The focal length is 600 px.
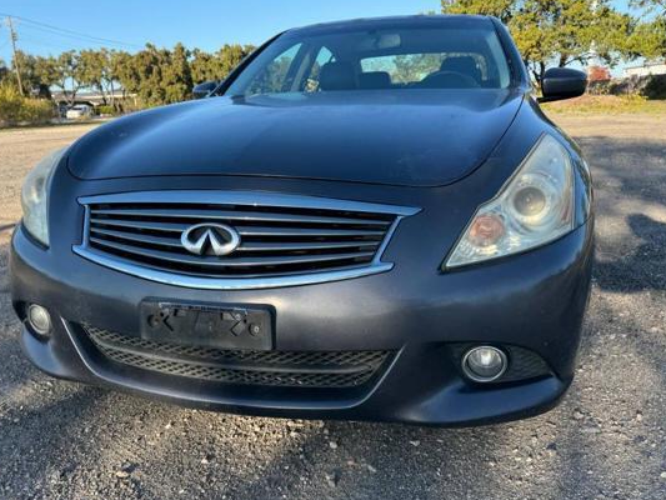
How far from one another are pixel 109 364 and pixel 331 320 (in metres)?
0.75

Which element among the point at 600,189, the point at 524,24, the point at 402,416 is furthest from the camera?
the point at 524,24

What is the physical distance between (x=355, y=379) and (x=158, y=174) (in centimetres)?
83

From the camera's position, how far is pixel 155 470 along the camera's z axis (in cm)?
179

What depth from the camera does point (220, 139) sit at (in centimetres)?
194

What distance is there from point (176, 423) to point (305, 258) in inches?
35.5

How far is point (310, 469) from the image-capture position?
1789 mm

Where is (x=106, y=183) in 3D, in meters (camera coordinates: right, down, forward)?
(-0.69, -0.20, 1.80)

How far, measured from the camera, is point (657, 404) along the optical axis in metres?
2.07

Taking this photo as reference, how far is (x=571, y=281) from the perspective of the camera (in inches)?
61.4

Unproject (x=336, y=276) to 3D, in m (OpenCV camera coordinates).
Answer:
(0.01, 0.07, 1.48)

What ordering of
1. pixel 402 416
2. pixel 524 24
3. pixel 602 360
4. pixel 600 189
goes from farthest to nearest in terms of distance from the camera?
pixel 524 24 → pixel 600 189 → pixel 602 360 → pixel 402 416

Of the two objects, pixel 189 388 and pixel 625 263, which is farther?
pixel 625 263

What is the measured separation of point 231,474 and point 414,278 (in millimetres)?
843

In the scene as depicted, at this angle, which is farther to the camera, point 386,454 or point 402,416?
point 386,454

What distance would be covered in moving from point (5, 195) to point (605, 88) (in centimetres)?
3615

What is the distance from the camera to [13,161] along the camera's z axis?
35.3 ft

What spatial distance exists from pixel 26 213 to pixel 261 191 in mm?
911

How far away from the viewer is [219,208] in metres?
1.60

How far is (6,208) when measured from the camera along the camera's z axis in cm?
585

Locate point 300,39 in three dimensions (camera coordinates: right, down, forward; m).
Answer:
(-0.19, -1.23, 3.48)

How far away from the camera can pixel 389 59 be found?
3.12 metres

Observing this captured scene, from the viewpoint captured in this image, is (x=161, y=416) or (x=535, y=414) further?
(x=161, y=416)
